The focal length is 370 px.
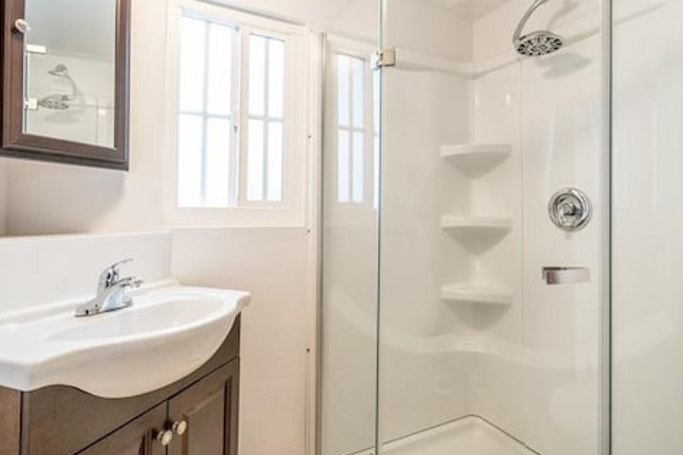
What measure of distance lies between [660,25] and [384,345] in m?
1.44

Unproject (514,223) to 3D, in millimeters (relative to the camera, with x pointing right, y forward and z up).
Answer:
(771, 1614, 27)

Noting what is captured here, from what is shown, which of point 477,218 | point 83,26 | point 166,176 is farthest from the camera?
point 477,218

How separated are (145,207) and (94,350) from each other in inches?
28.1

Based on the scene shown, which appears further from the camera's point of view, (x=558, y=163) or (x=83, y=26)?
(x=558, y=163)

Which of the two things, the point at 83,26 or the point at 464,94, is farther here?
the point at 464,94

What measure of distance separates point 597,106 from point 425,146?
636 millimetres

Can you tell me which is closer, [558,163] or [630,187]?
[630,187]

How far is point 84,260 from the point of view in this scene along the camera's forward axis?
3.48 ft

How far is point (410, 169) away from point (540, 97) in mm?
627

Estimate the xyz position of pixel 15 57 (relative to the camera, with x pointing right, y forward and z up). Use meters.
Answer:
(-0.79, 0.88, 0.42)

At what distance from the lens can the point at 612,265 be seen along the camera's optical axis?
1.19m

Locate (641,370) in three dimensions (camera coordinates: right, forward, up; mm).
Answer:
(966, 1196, -452)

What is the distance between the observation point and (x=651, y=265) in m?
1.18

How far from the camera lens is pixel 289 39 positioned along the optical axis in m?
1.53

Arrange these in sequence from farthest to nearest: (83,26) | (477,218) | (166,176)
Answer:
1. (477,218)
2. (166,176)
3. (83,26)

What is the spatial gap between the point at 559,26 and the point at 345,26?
33.0 inches

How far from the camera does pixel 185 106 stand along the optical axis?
1.41 m

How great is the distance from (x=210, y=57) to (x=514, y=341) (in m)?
1.77

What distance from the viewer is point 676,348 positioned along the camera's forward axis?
3.75ft

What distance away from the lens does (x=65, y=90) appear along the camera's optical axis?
3.44 feet

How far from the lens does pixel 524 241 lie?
159 cm

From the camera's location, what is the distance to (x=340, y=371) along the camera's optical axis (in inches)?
60.4
